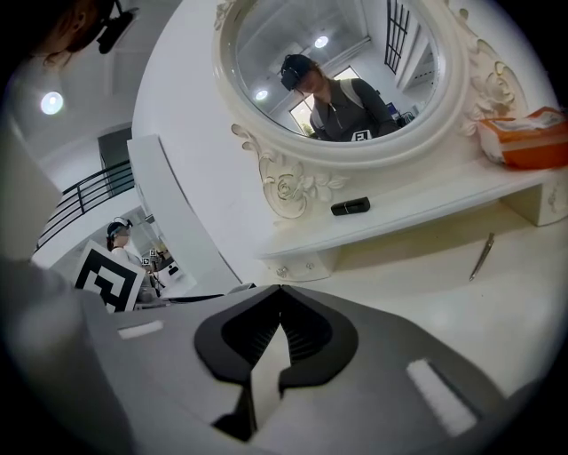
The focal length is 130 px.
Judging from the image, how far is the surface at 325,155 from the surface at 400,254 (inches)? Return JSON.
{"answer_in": 8.9}
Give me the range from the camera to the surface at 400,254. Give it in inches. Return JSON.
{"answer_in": 7.3}
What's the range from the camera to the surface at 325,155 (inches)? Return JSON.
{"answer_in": 9.3}
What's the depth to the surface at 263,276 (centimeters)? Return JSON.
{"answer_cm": 39.7}
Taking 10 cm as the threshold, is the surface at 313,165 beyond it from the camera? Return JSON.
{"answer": true}
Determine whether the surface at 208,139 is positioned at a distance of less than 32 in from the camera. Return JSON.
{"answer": true}
